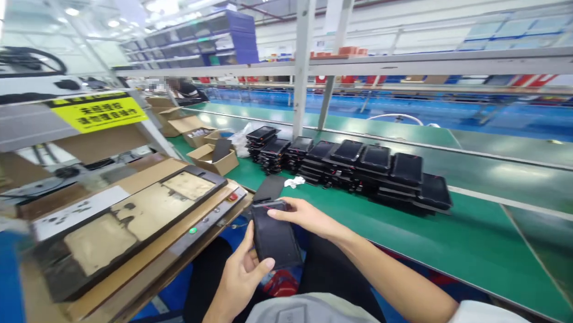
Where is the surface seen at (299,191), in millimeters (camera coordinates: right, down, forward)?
(53, 171, 644)

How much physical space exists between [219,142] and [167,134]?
70.9 centimetres

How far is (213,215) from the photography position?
0.458 meters

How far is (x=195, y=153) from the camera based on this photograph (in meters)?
0.669

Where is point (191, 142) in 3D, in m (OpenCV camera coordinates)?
(-0.613, -0.158, 0.850)

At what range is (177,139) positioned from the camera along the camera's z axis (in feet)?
3.610

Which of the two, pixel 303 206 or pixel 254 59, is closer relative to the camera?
pixel 303 206

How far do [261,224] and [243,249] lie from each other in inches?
2.63

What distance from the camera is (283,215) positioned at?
295mm

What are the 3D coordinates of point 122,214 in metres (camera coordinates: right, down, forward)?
(-0.445, 0.190, 0.342)

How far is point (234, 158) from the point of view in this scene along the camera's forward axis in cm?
71.2

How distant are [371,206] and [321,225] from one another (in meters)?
0.424

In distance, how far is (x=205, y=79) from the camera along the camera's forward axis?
4.798 metres

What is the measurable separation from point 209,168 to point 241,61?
2.500 feet

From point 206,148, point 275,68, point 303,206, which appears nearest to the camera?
point 303,206

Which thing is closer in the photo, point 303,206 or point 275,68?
point 303,206

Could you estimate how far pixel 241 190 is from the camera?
1.830ft

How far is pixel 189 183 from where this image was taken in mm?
454

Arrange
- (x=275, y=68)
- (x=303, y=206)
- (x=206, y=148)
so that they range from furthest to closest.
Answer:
1. (x=206, y=148)
2. (x=275, y=68)
3. (x=303, y=206)

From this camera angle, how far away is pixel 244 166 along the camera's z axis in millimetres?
801

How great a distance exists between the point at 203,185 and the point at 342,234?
41.7 centimetres

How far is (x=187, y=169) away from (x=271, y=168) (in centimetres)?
35.2
